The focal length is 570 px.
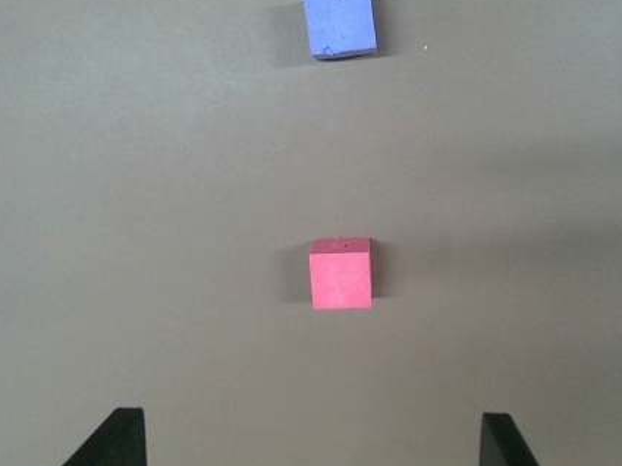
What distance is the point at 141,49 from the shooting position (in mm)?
601

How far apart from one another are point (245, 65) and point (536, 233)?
357 mm

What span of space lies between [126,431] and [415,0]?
20.76 inches

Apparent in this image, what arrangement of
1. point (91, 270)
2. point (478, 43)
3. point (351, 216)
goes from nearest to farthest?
1. point (478, 43)
2. point (351, 216)
3. point (91, 270)

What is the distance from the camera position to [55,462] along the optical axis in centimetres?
73.0

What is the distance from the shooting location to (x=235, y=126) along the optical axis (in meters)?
0.610

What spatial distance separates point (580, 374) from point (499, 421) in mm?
568

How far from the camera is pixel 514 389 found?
0.645 m

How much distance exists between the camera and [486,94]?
57.4cm

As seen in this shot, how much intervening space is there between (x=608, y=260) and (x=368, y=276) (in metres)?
0.268

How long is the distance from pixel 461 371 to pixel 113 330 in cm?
40.7

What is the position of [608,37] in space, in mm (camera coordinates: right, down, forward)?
(299, -197, 549)

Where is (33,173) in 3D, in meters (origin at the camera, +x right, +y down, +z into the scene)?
(-0.305, -0.066, 0.645)

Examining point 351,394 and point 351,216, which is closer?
point 351,216

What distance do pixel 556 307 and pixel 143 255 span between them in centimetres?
46.8

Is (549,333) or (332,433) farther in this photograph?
(332,433)

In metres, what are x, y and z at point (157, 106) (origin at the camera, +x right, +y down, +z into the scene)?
(-0.161, -0.135, 0.613)

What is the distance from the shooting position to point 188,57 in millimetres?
598

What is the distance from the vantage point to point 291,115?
1.971ft

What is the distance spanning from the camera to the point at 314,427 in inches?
26.84

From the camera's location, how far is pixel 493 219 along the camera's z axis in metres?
0.603

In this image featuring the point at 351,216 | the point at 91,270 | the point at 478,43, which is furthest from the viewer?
the point at 91,270

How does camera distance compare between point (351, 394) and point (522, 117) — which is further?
point (351, 394)
